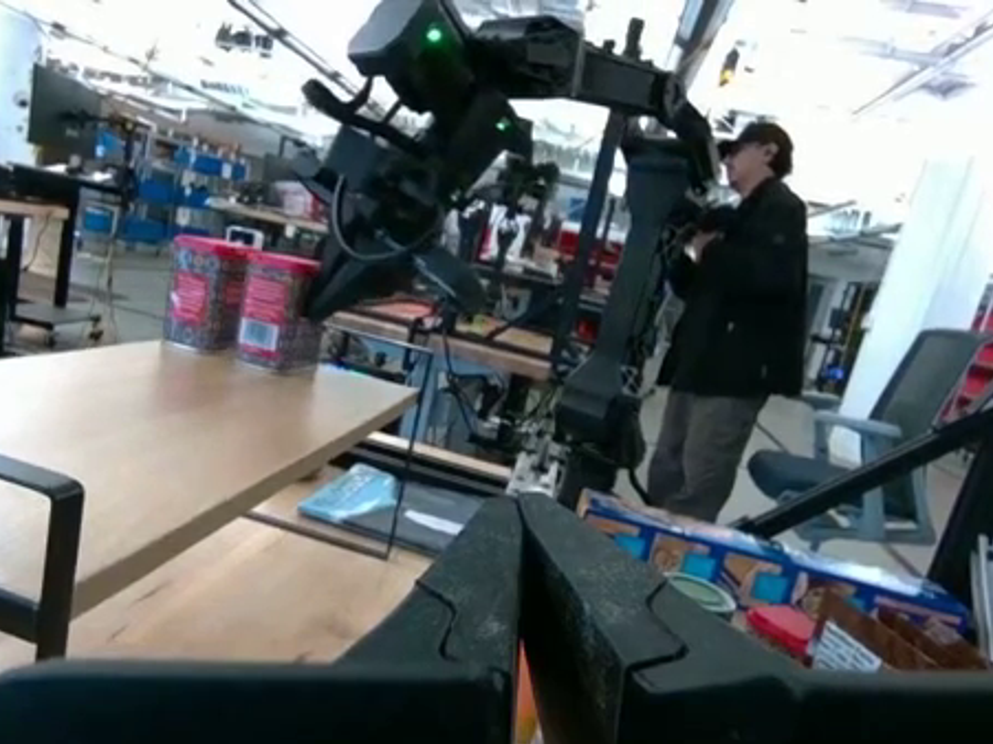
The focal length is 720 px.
[request] Where's the lid at (782,624) relative to the claw, left or right? Use a full sentence.
[reply] Relative to the end effector, the lid at (782,624) falls on the right.
[request] In the wrist cam, what up/down offset separates the end effector's pointing axis from the lid at (782,624)? Use a full sentence.
[reply] In the gripper frame, the vertical correction needed to align with the lid at (782,624) is 0.228 m down.
[request] Is the gripper going to be short of the lid at (782,624) even after moving 0.2 m in the direction it points?
[reply] Yes
